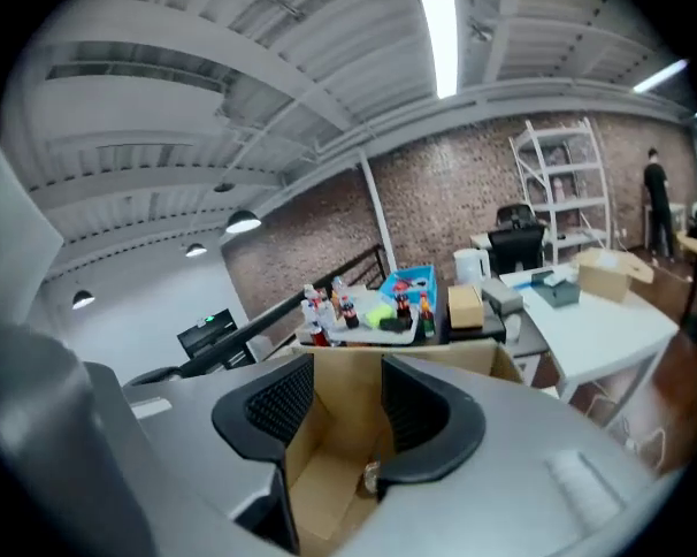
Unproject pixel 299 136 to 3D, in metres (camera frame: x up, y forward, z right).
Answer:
(2.112, 2.074, -0.723)

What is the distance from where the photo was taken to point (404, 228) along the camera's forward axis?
2.55m

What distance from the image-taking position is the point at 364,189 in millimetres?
2599

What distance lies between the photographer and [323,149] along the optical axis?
2.11 m

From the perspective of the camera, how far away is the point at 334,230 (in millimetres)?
3102

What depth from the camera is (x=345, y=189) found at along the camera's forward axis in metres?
2.73

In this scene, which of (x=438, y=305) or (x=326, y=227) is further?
(x=326, y=227)

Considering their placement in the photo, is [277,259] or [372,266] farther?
[277,259]

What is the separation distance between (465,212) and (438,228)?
444 millimetres

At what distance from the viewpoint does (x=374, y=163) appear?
7.800 feet

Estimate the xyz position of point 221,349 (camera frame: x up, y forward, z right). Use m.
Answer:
(-0.348, 0.697, -0.611)

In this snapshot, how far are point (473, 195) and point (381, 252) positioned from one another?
5.392 feet

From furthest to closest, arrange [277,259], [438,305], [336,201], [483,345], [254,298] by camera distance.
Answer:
[254,298]
[277,259]
[336,201]
[438,305]
[483,345]

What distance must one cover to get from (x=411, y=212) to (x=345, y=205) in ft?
3.63

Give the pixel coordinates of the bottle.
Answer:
[372,478]

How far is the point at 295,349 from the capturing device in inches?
14.85

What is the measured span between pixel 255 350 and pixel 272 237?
4524 millimetres

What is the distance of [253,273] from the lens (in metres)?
4.68
